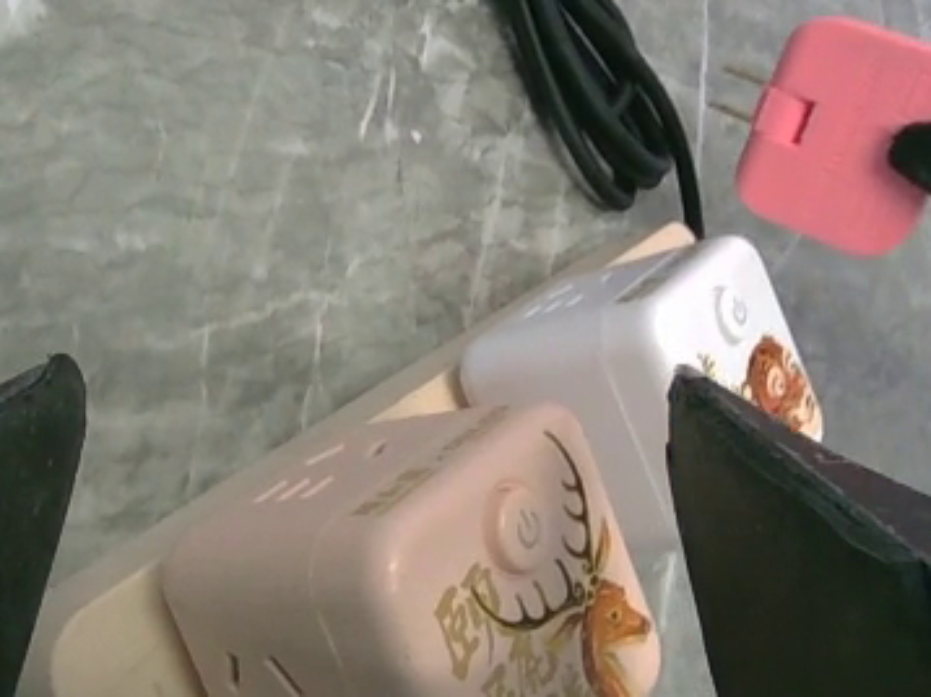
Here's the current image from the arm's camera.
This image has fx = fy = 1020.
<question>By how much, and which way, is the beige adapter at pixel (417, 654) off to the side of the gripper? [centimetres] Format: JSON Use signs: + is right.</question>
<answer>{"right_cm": 0.7}</answer>
